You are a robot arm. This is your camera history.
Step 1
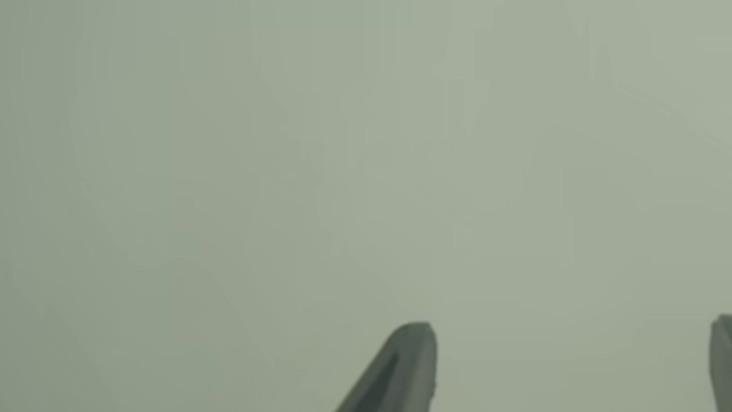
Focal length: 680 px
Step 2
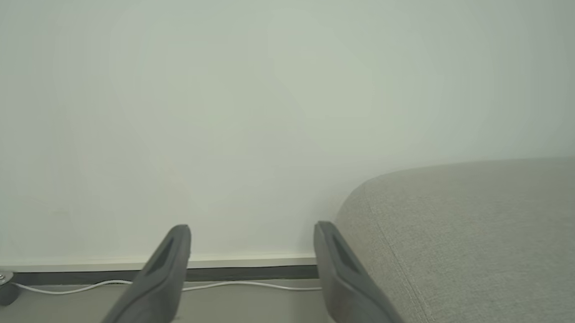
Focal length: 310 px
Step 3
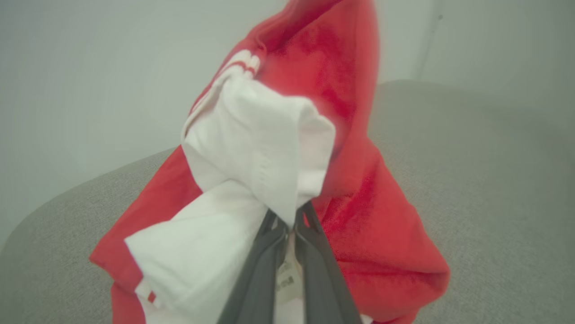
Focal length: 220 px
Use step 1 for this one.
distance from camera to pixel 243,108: 55.6 cm
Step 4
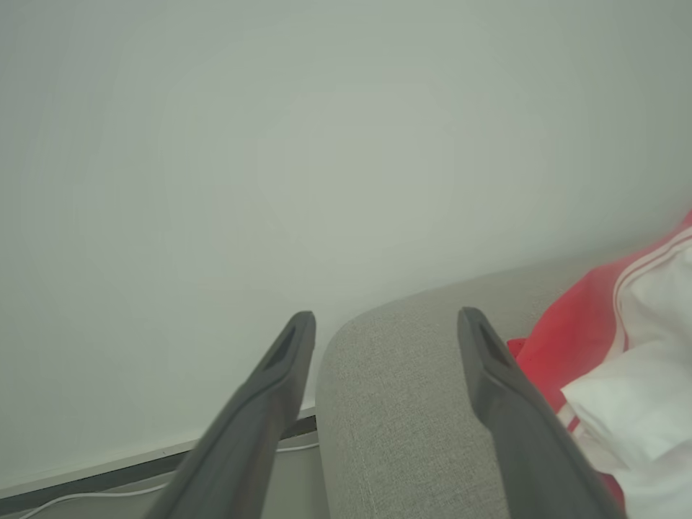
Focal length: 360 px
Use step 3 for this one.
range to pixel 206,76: 45.8 cm
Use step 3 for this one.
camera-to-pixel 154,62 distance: 38.6 cm
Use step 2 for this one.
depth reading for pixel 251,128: 56.4 cm
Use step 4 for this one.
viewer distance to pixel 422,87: 46.3 cm
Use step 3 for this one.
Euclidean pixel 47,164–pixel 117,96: 15.4 cm
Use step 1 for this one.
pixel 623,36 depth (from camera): 42.6 cm
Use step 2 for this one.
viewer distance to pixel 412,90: 55.6 cm
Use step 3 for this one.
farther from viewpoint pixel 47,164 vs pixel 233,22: pixel 233,22
